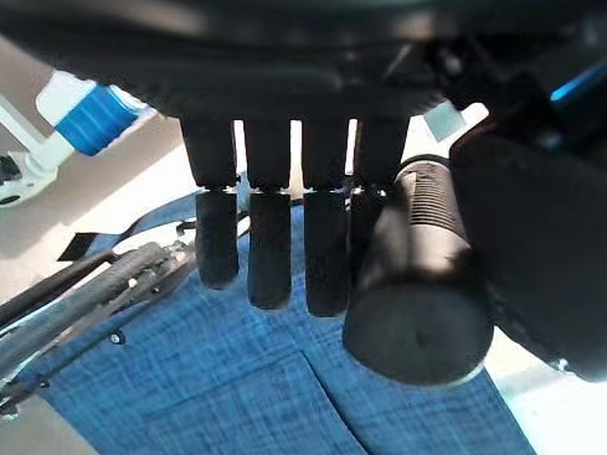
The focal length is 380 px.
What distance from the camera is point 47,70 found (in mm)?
664

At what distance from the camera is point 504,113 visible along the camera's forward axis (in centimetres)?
5.1

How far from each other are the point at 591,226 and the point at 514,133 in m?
0.015

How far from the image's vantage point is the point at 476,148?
55 mm

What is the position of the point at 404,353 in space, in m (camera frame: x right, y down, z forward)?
(0.018, 0.023, 0.067)

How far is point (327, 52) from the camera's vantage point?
0.178ft

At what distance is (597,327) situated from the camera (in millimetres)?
52

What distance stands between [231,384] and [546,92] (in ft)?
0.722

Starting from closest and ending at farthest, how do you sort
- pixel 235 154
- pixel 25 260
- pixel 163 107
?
pixel 163 107
pixel 235 154
pixel 25 260

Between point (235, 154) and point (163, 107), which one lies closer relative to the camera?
point (163, 107)

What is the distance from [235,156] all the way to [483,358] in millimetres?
82

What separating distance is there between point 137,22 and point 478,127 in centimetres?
4.8

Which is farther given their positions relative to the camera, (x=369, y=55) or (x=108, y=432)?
(x=108, y=432)

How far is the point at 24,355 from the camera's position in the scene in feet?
0.661

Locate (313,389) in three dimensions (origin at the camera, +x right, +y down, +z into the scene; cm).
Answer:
(0.6, 9.2, 20.8)

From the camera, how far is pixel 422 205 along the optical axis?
0.084m

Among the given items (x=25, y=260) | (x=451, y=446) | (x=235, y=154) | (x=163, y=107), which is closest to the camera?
(x=163, y=107)

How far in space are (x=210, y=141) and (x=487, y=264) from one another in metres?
0.072

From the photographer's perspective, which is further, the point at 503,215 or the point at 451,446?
the point at 451,446

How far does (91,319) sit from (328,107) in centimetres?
19.8

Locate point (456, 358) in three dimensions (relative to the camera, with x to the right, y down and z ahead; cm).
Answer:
(2.7, 2.3, 6.5)

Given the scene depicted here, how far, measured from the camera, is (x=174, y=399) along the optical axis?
0.239 metres

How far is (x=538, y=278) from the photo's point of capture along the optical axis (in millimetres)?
57
